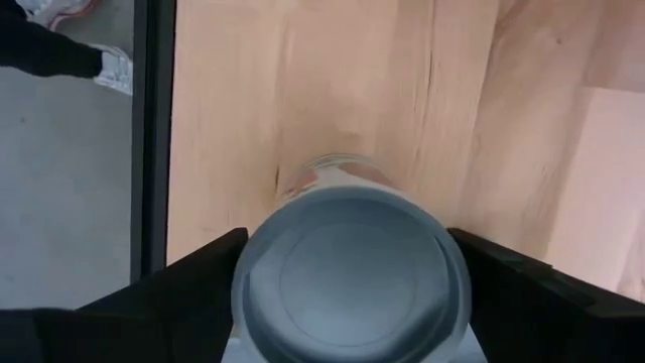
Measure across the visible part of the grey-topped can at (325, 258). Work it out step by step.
Actual size: about 5.5 cm
Edges: (239, 258), (464, 258)
Size in the image = 464 - 239 = 225 px
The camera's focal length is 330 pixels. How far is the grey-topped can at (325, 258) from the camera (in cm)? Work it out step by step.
Depth = focal length * actual size / size in the image = 330 * 5.5 / 225 = 8.1 cm
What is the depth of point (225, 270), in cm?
8.5
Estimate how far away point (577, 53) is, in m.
0.146
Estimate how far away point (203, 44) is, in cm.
14.8
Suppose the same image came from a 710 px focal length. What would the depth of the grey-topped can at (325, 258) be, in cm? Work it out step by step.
Depth = focal length * actual size / size in the image = 710 * 5.5 / 225 = 17.4 cm
